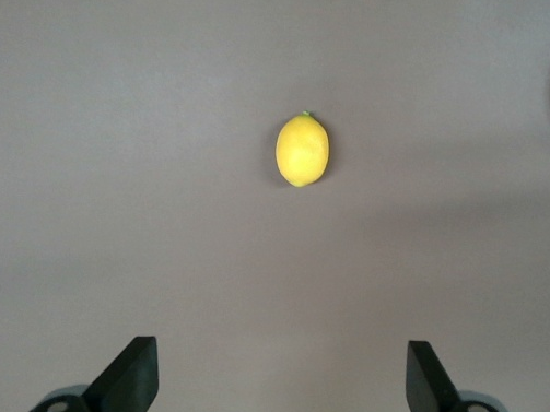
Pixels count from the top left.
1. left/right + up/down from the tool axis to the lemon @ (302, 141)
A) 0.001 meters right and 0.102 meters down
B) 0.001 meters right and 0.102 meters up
B) 0.001 meters right and 0.102 meters up
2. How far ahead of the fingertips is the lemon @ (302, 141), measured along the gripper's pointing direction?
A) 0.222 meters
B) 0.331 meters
B) 0.331 meters
